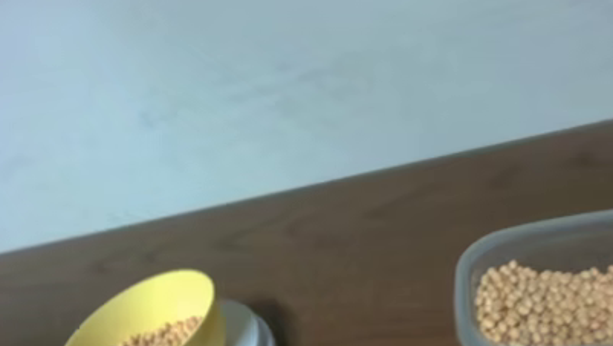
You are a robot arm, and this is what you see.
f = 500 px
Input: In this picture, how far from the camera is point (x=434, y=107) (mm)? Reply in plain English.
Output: The camera sees point (x=434, y=107) at a depth of 593 mm.
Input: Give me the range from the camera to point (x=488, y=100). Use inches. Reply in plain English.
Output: The distance from the camera to point (x=488, y=100) is 22.6 in.
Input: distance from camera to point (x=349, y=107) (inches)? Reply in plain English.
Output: Measured from the camera, point (x=349, y=107) is 24.4 in away.
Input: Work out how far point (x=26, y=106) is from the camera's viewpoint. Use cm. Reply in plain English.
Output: The estimated depth of point (x=26, y=106) from the camera is 72.9 cm.
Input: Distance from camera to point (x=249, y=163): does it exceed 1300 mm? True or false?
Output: false
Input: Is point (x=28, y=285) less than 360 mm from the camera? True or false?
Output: false
